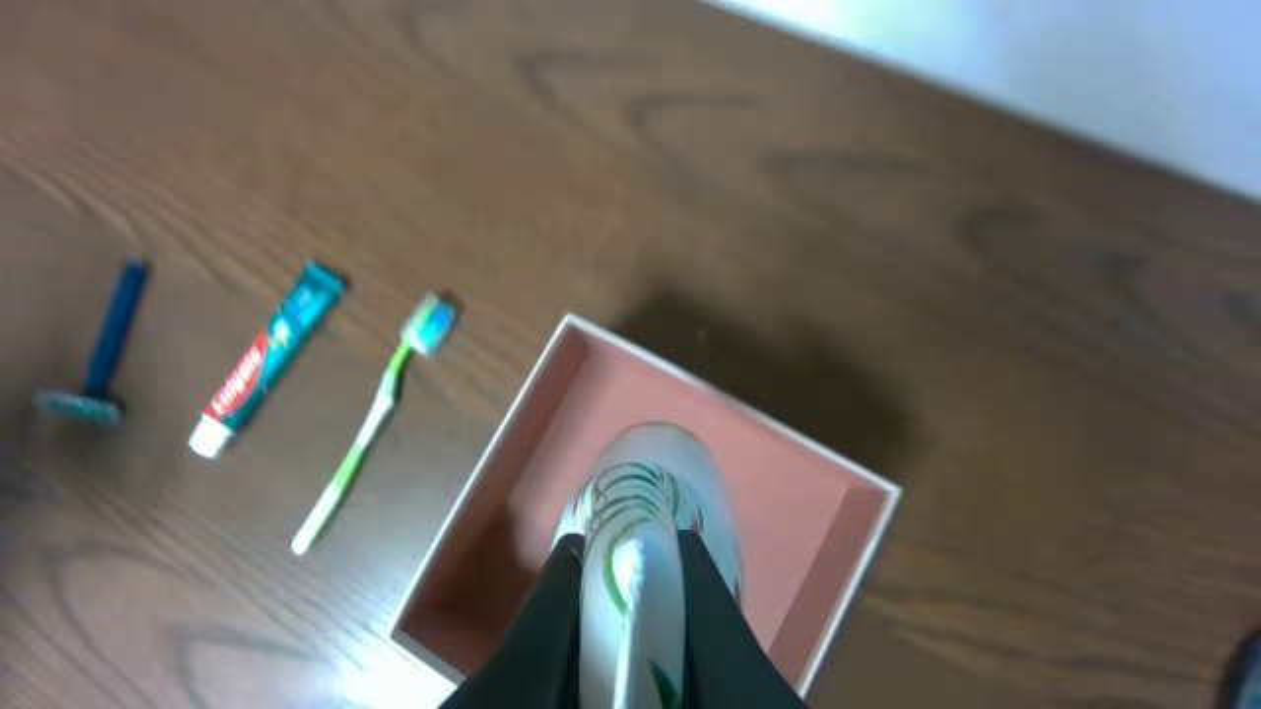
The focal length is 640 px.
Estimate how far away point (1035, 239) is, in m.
0.414
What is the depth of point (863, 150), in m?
0.434
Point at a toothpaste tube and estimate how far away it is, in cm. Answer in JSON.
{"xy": [278, 343], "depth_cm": 43.3}
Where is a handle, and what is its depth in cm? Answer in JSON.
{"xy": [111, 337], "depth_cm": 45.7}
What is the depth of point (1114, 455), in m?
0.387
